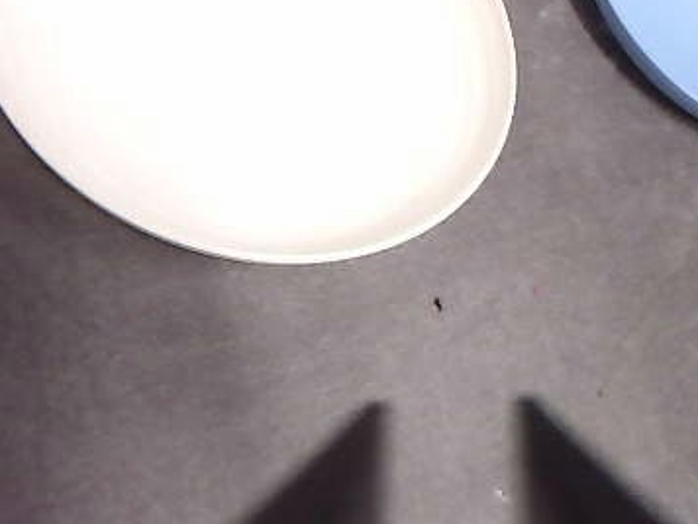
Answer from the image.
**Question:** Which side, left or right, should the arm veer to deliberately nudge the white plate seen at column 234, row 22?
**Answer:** left

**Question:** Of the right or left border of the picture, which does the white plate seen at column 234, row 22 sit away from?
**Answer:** right

